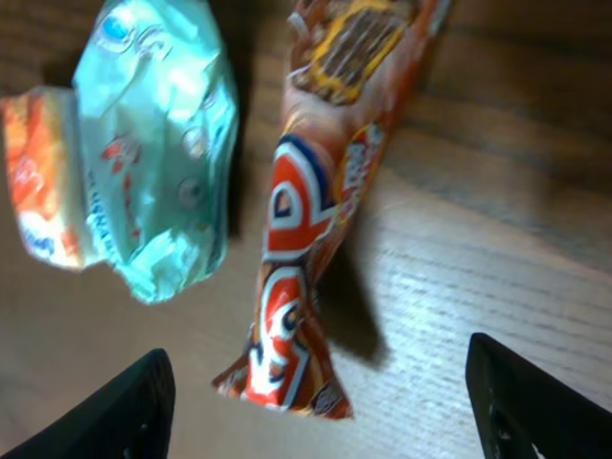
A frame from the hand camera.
What is the teal wrapper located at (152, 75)'s position relative to the fingertips, in the tool frame? Give it in centimetres. No need to be exact. Answer in JSON. Positive means left and down and forward.
Answer: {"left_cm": 5, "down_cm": -6, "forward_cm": 6}
